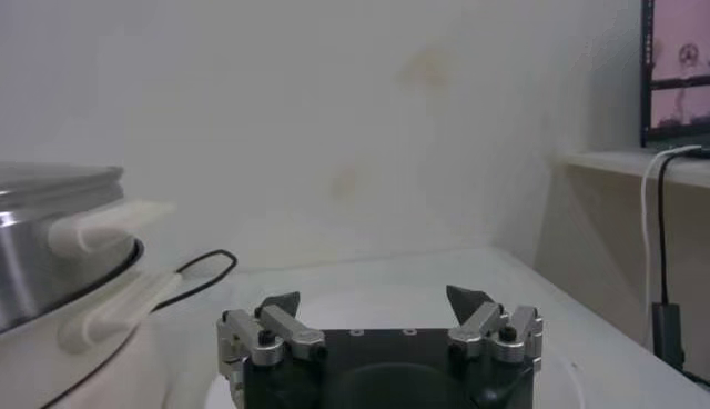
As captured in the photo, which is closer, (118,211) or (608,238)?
(118,211)

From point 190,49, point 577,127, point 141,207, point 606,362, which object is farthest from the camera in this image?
point 577,127

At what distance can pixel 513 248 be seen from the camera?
0.695 metres

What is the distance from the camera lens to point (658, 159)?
1.516 feet

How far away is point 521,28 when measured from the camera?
60.2cm

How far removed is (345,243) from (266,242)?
0.140 meters

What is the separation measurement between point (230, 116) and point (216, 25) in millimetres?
137

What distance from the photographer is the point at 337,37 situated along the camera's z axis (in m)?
0.580

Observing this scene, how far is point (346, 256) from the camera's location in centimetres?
66.4

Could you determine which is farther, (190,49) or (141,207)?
(190,49)

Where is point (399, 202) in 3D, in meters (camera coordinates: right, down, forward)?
(0.075, -0.015, 0.652)

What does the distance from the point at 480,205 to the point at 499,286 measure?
18.8 cm

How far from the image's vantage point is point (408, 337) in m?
0.159

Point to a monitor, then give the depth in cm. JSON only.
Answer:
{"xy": [677, 66], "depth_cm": 57.4}

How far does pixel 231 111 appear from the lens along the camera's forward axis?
23.38 inches

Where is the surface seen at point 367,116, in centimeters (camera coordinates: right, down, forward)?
(1.7, -15.9, 61.3)

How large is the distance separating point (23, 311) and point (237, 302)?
13.44 inches

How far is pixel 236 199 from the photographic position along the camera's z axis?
0.626 m
